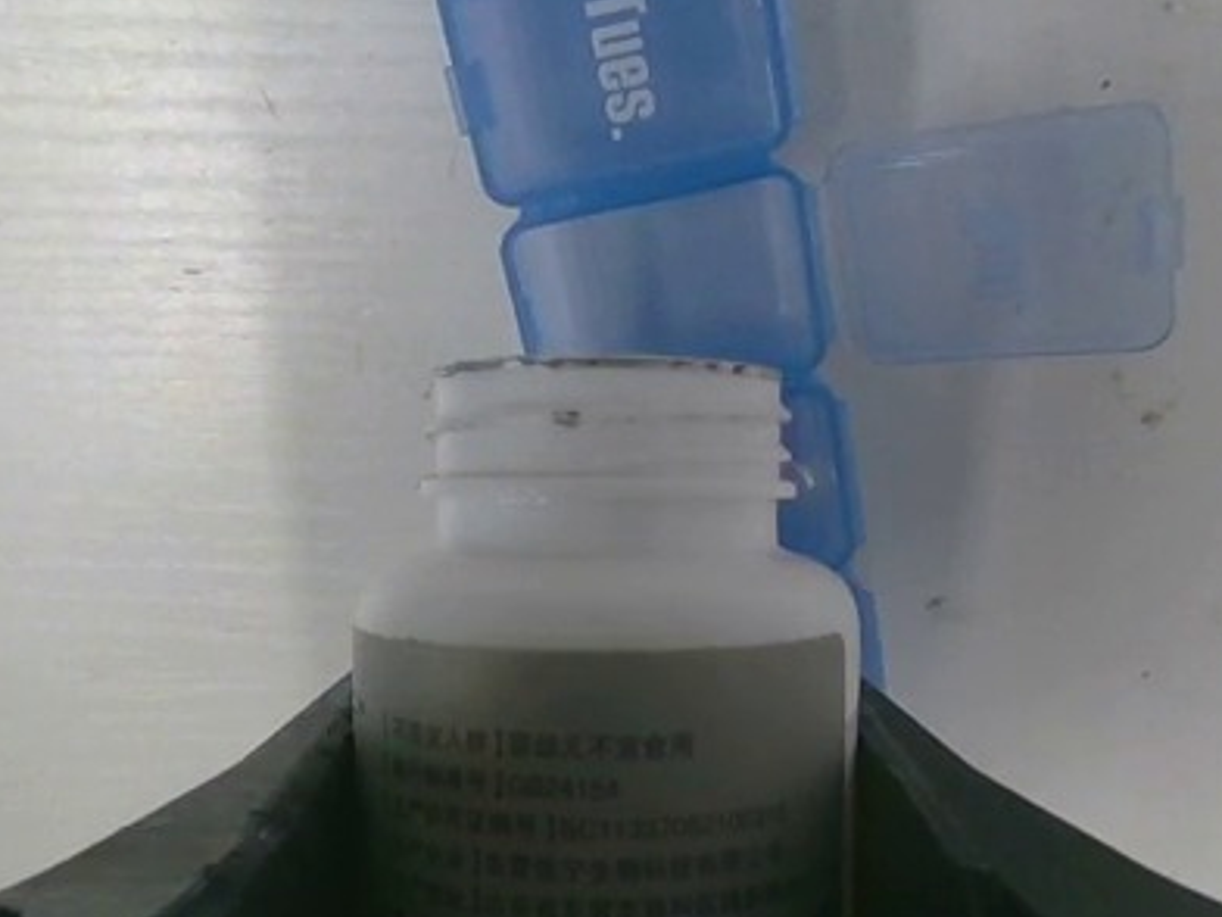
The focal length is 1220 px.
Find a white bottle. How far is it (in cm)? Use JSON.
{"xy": [606, 687], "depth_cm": 9.9}
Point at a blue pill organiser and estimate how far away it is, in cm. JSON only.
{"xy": [612, 7], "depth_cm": 13.7}
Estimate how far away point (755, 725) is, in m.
0.103
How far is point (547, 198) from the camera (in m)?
0.148
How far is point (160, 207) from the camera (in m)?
0.170
